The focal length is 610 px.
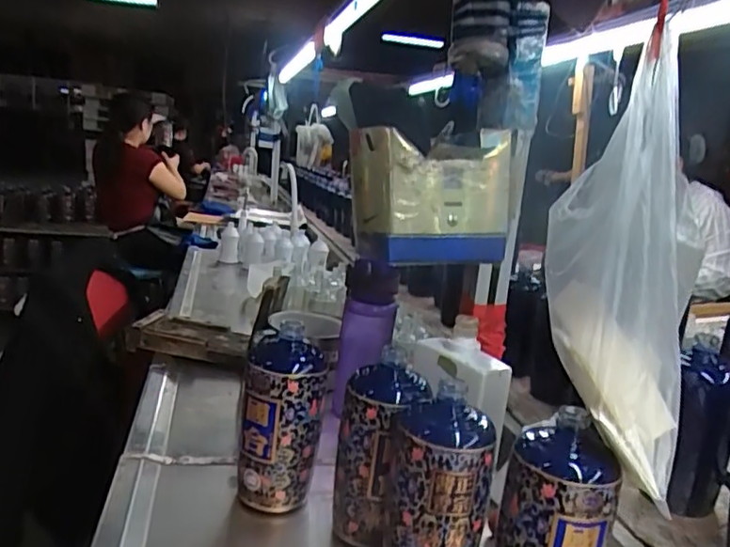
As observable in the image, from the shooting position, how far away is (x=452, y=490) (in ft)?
1.554

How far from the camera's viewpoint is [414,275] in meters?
1.486

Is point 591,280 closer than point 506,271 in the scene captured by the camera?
Yes

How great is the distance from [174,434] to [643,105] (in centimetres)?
68.6

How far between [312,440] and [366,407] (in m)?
0.098

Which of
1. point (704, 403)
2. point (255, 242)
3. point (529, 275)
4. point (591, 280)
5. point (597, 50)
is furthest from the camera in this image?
point (597, 50)

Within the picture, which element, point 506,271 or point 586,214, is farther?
point 506,271

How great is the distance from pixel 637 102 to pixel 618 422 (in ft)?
0.766

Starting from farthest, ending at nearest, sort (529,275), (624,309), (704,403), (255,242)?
1. (255,242)
2. (529,275)
3. (704,403)
4. (624,309)

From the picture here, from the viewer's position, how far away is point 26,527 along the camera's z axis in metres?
1.257

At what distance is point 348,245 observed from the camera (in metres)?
2.283

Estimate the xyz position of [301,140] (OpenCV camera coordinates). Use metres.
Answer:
(-0.240, -0.504, 2.307)

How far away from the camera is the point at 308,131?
7.411 ft

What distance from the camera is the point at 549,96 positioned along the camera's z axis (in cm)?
195.3

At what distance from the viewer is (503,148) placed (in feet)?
2.100

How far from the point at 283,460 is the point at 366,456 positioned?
0.310ft

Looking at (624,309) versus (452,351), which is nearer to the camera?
(624,309)

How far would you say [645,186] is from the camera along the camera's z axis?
45.2cm

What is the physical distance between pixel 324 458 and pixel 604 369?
15.73 inches

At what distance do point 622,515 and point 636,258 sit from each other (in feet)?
1.064

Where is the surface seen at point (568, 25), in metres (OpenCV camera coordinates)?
(0.236, -0.288, 0.707)

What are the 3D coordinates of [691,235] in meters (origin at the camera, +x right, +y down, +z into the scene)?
(0.256, -0.030, 0.477)

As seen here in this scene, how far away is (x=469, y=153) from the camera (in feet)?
2.030
